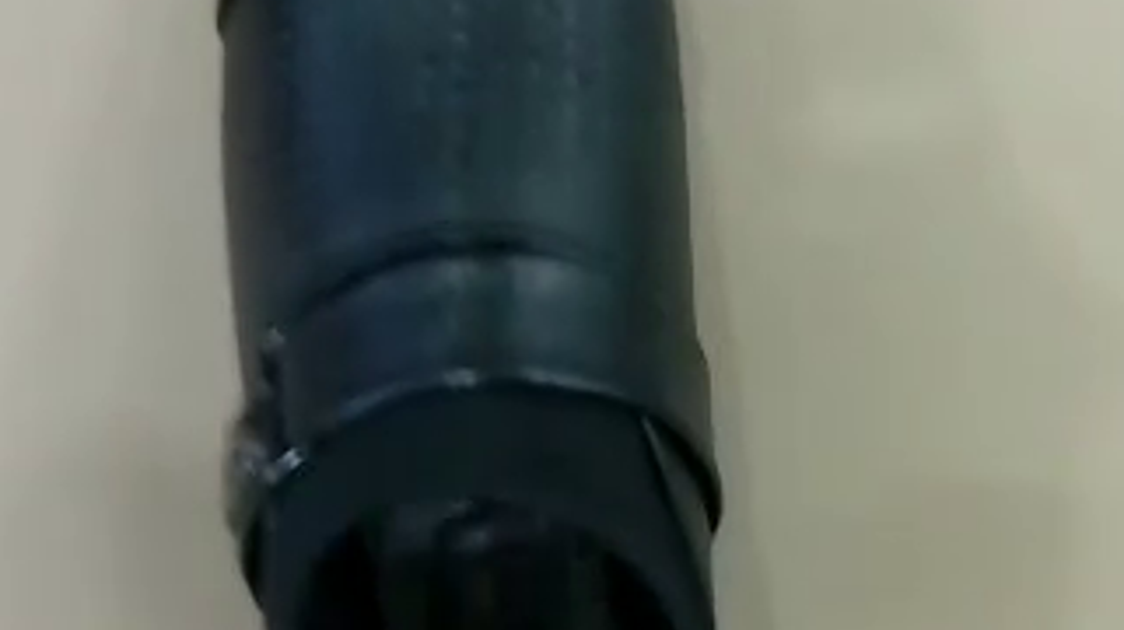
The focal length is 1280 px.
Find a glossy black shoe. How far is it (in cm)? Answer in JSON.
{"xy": [474, 484], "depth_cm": 16.7}
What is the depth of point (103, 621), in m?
0.271
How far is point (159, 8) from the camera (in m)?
0.239
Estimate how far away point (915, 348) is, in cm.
26.4
